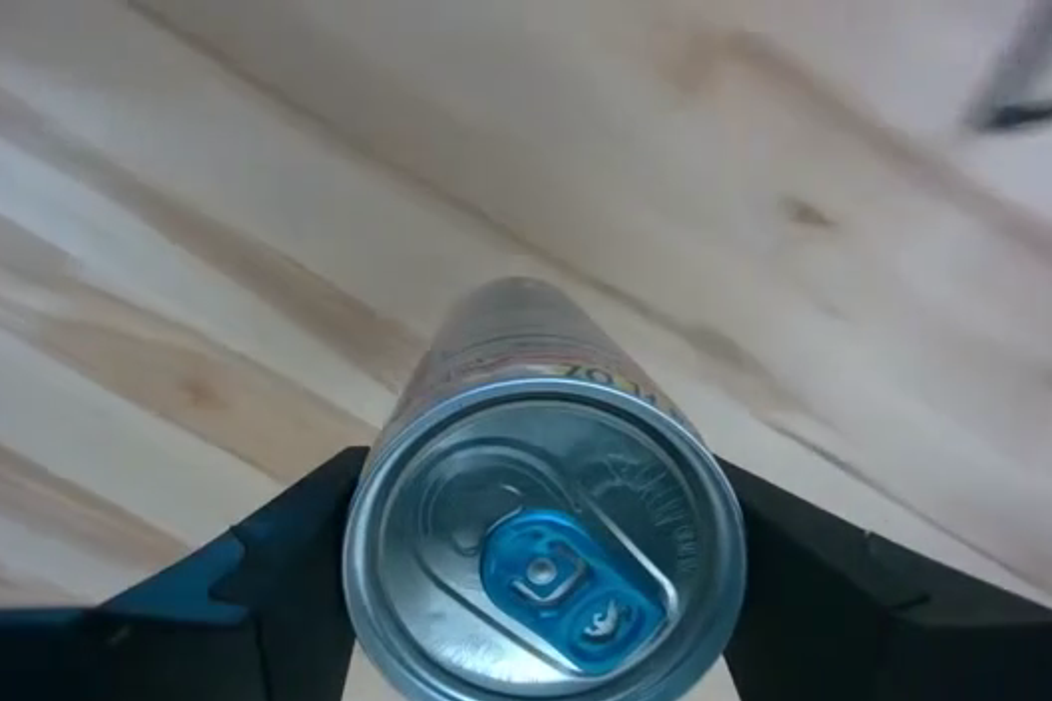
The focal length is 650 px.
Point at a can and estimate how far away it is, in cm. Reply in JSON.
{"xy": [544, 544], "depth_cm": 8.6}
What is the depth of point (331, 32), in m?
0.26
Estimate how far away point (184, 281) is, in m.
0.27
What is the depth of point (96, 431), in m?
0.28
